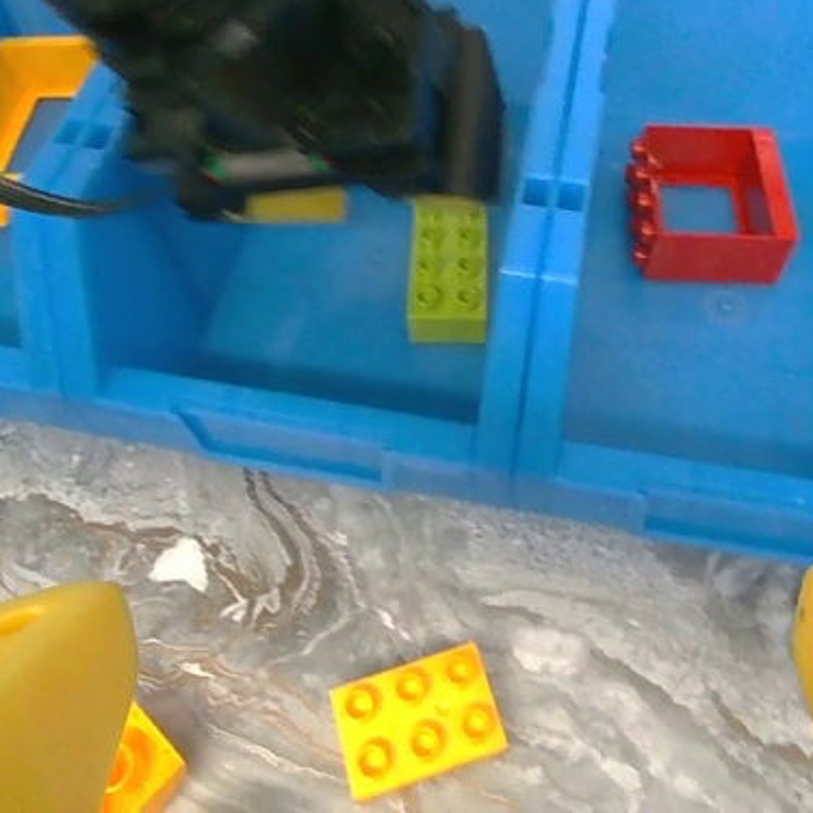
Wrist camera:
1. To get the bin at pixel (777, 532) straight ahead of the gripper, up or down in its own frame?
down
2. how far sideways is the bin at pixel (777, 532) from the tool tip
101 mm right
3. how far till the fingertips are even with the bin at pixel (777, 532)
139 mm
